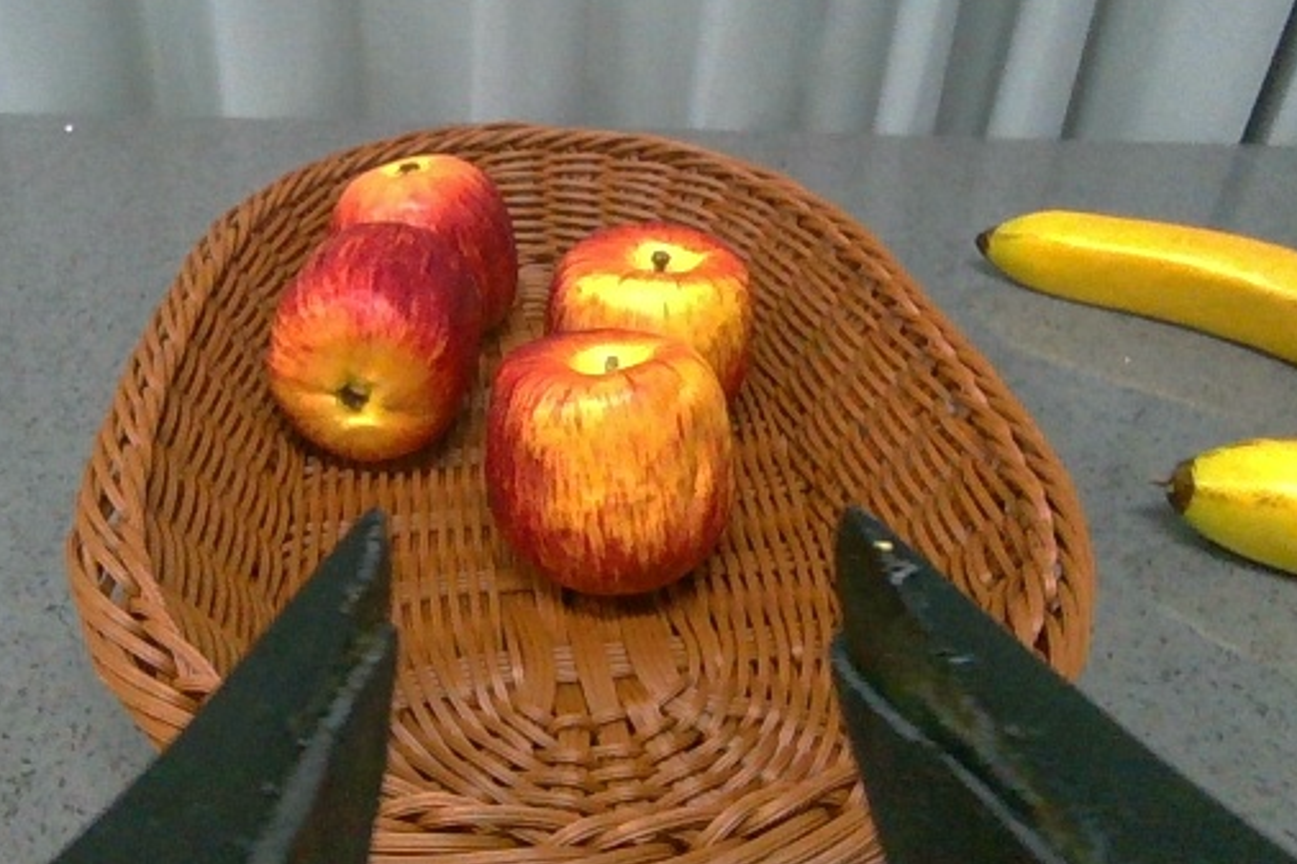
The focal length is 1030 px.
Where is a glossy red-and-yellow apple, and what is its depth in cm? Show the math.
Position in the image: (442, 193)
Opposite edges: (368, 171), (517, 270)
Apparent size = √((517 − 368)² + (270 − 171)²) = 179 px
Actual size ≈ 6.7 cm
Distance = focal length × actual size ÷ apparent size = 1030 × 6.7 ÷ 179 = 38.6 cm
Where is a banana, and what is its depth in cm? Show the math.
Position in the image: (1252, 493)
Opposite edges: (1244, 442), (1244, 555)
Apparent size = 555 − 442 = 113 px
Actual size ≈ 3.4 cm
Distance = focal length × actual size ÷ apparent size = 1030 × 3.4 ÷ 113 = 31.0 cm
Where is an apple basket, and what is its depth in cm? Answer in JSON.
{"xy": [613, 755], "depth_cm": 24.1}
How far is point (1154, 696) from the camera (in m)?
0.27
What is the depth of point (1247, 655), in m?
0.28
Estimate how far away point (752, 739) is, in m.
0.24
